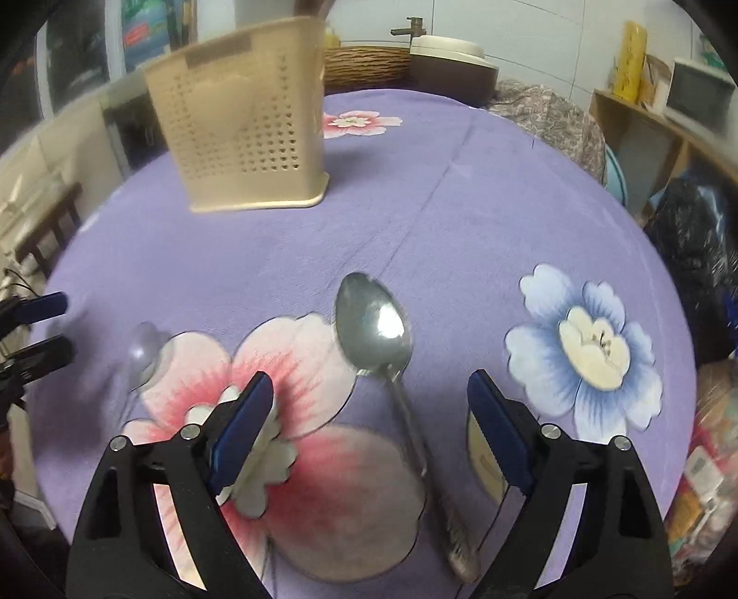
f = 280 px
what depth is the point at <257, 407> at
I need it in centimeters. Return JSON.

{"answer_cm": 9.5}

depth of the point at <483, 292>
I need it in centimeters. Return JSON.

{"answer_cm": 16.6}

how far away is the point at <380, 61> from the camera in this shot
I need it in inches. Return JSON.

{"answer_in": 23.3}

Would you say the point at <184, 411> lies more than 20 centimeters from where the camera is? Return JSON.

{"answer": false}

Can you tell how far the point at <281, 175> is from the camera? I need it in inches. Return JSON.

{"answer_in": 8.0}

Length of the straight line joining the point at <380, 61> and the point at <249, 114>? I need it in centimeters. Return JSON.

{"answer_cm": 69.8}

